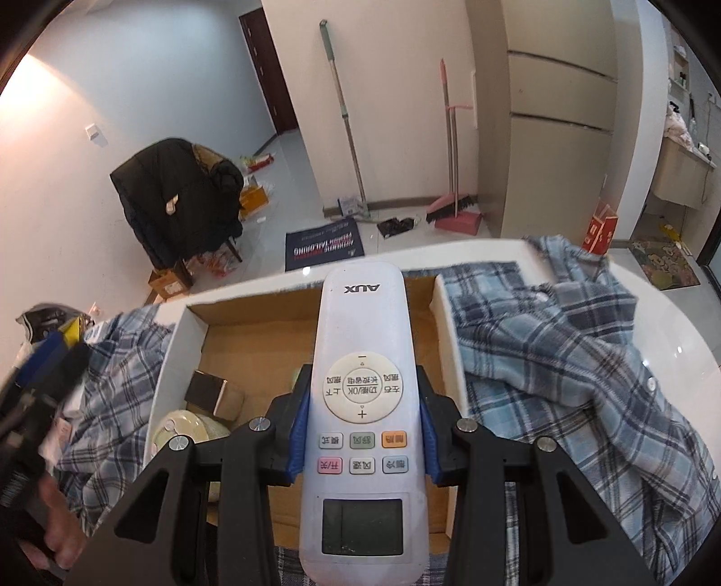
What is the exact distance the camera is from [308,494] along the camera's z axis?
72mm

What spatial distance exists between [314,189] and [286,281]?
75.06 inches

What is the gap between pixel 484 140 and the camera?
108.8 centimetres

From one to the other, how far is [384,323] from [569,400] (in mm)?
161

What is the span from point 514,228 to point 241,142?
307.9cm

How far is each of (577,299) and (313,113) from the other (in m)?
1.452

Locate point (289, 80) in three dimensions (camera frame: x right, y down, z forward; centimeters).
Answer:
(-35.0, -111.1, 103.9)

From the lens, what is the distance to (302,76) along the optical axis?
102.2 centimetres

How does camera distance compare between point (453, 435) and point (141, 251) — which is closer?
point (453, 435)

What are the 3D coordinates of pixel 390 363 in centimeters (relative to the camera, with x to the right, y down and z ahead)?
(1.2, 2.3, 10.1)

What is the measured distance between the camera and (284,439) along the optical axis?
0.074 metres

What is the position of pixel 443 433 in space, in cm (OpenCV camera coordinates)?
(2.6, 4.0, 7.5)

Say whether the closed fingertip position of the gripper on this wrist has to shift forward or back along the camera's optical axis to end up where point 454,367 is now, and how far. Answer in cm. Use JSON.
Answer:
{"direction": "forward", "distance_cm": 2.9}

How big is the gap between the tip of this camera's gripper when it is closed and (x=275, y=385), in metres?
0.117

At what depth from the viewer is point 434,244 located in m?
1.357

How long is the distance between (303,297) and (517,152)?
1.056 meters

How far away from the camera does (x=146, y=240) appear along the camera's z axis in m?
1.102

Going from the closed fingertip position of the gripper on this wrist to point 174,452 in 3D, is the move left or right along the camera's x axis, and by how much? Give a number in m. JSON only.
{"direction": "left", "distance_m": 0.054}

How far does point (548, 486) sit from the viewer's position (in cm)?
4.5

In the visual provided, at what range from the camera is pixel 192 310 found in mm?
243

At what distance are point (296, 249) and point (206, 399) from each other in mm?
1422

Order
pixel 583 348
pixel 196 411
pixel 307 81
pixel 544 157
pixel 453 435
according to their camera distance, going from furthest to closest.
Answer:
pixel 307 81, pixel 544 157, pixel 196 411, pixel 583 348, pixel 453 435

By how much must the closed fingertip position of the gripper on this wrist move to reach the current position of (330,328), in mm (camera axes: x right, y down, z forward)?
(-13, -25, -13)

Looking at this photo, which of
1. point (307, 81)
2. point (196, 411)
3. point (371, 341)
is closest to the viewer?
point (371, 341)

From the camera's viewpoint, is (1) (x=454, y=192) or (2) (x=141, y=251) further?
(2) (x=141, y=251)

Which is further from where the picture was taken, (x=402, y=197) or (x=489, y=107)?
(x=402, y=197)

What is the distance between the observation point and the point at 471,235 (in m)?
1.353
